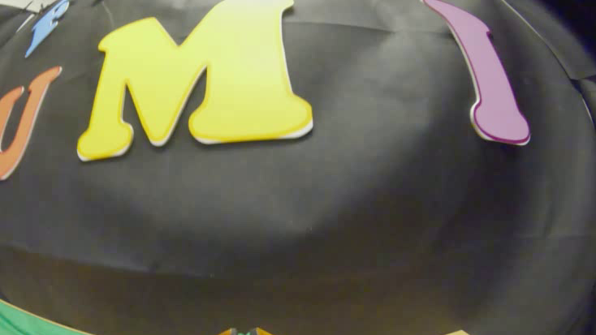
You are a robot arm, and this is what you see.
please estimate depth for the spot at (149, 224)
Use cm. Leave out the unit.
40.3
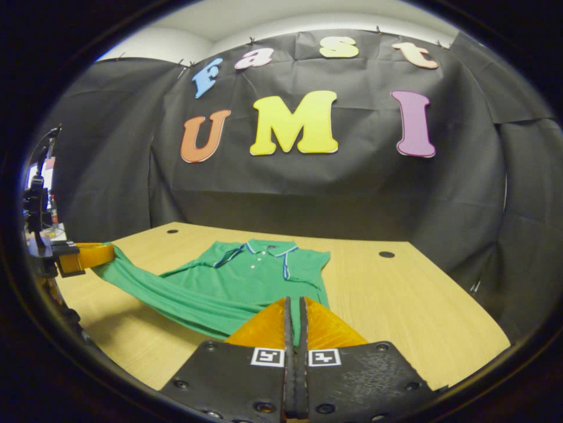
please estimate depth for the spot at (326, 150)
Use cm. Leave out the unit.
60.9
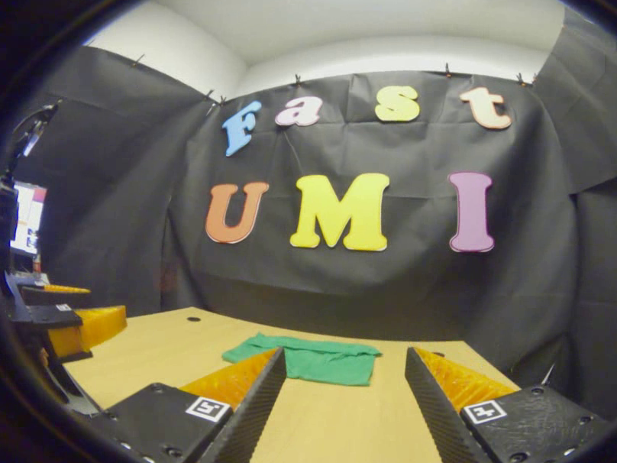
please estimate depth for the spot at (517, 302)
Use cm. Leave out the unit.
42.7
